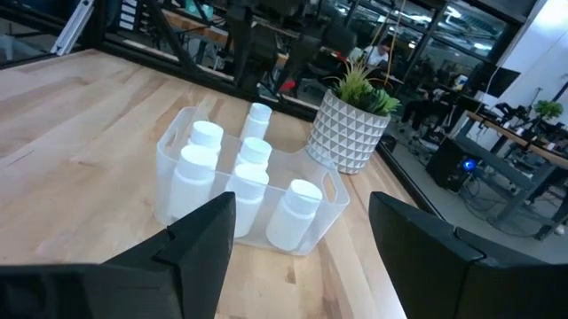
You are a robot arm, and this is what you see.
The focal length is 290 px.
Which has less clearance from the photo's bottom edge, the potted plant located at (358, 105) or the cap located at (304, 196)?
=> the cap
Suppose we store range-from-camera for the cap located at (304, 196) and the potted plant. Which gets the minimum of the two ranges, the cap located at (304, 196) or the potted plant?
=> the cap
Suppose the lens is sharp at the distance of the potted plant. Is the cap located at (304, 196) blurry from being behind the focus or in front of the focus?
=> in front of the focus
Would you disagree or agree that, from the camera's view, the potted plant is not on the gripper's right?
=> disagree
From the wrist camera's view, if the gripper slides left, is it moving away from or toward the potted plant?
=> away from
